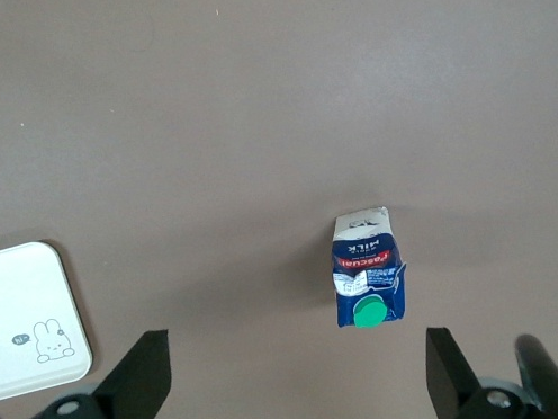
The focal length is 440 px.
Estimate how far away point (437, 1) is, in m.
0.59
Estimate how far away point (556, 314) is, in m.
0.63
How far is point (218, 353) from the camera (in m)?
0.66
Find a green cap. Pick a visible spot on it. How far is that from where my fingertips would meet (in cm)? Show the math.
Where the fingertips would meet: pixel (297, 336), depth ≈ 16.4 cm
Green cap: pixel (370, 310), depth ≈ 42.9 cm
Forward = object depth - fingertip depth = 42.9 - 16.4 = 26.5 cm
Right of the fingertips ≈ 5.4 cm
Down from the fingertips ≈ 7.1 cm
Total distance = √(forward² + right² + down²) = √(26.5² + 5.4² + 7.1²) = 28.0 cm
